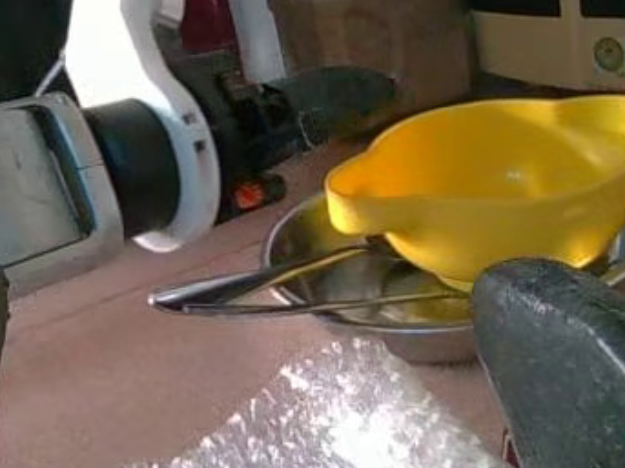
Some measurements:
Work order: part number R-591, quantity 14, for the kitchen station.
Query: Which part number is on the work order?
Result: The part number is R-591.
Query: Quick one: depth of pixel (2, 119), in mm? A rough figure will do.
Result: 201 mm
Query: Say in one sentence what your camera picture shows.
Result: A yellow bowl sits on top of a shiny metal bowl with metal utensils in it, on a brownish-pink surface with part of a robot arm to the left.
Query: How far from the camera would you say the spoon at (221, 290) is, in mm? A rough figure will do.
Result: 324 mm
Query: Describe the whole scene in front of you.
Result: A bright yellow bowl rests on a metal bowl, and the handles of metal utensils stick out over the rim towards the left. A white, grey and black robot arm reaches in from the left, and something shiny and clear or whitish with a crinkled look lies in the foreground. A dark gripper finger is at the lower right, and a brown box-like shape and a cream-coloured object with a round dial are in the background.
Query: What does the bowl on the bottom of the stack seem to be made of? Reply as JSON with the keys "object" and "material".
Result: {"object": "bottom bowl", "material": "metal"}
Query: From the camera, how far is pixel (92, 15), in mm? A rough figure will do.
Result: 242 mm
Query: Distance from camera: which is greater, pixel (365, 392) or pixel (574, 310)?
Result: Pixel (365, 392)
